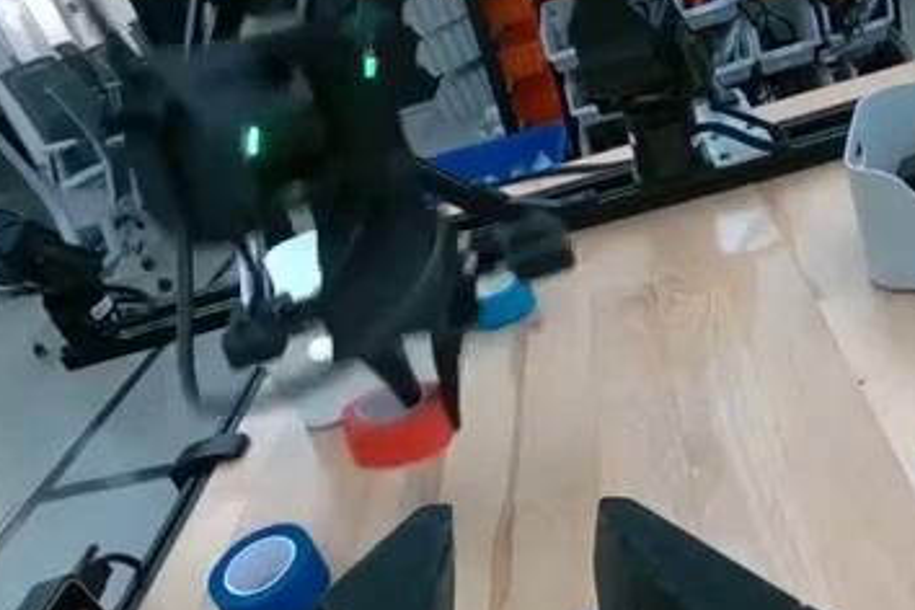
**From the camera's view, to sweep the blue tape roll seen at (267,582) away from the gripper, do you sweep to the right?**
No.

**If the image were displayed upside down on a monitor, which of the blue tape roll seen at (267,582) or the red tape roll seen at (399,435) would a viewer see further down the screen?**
The red tape roll.

